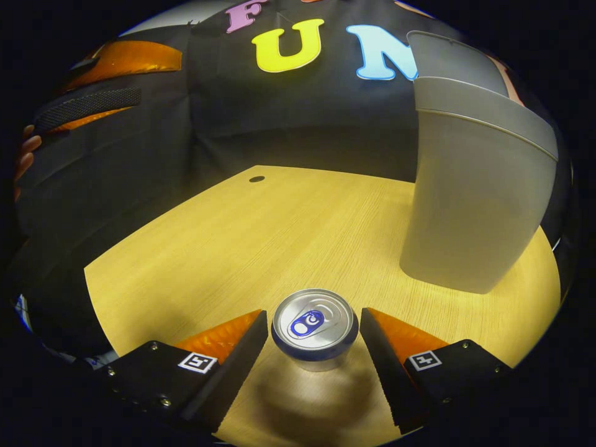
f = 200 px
* **larger camera distance the spot at pixel <346, 249> or the spot at pixel <354, 224>:** spot at pixel <354, 224>
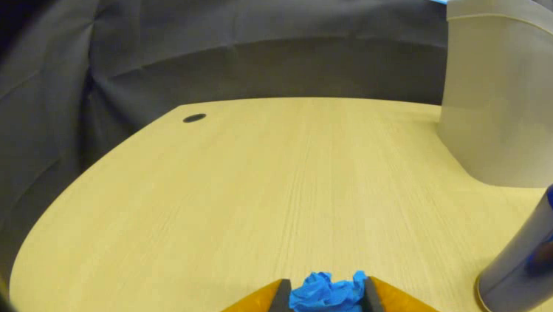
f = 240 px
* **larger camera distance the spot at pixel <365, 98> or the spot at pixel <213, 245>:** spot at pixel <365, 98>
